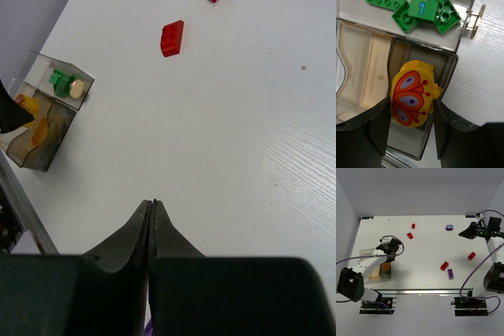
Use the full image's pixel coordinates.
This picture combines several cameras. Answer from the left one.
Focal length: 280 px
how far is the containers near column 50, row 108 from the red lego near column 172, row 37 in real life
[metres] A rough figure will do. approx. 0.29 metres
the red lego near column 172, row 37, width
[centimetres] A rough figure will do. approx. 4 centimetres
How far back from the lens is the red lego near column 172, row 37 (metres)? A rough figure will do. approx. 0.48 metres
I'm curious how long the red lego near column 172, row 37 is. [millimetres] approx. 57 millimetres
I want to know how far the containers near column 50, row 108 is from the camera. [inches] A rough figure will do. approx. 23 inches
